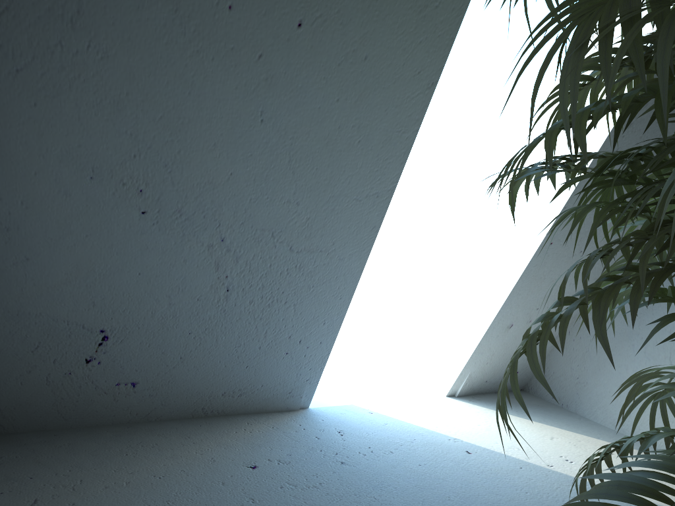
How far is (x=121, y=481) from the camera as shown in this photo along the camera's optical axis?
5.55ft

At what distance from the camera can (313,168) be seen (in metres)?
1.62

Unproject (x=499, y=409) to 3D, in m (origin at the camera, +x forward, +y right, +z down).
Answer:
(0.77, 0.21, 0.21)

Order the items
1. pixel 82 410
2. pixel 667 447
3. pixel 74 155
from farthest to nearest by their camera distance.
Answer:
pixel 82 410, pixel 74 155, pixel 667 447

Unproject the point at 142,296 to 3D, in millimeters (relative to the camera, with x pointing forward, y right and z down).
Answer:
(1758, -586, 132)

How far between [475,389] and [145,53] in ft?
6.80

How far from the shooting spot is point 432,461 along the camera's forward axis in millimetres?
1944

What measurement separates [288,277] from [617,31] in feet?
4.23

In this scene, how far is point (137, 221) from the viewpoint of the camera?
1.57m

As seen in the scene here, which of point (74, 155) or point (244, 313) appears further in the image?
point (244, 313)

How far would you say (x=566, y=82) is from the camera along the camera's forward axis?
18.6 inches

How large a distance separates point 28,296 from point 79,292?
0.13 metres

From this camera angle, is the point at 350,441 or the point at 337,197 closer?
the point at 337,197

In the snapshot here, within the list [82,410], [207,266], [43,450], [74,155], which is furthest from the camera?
[82,410]

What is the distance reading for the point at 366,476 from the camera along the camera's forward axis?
1810 millimetres

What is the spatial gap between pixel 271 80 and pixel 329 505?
1141 mm

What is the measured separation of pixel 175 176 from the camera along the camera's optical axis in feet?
4.97

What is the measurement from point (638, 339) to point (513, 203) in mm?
1907

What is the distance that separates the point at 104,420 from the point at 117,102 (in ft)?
4.13

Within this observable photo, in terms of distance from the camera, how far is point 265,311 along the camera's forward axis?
1.95 m

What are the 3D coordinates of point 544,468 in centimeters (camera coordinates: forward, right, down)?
(194, 68, 71)

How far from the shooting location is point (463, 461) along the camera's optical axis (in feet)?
6.42

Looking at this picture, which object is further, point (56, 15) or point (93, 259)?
point (93, 259)
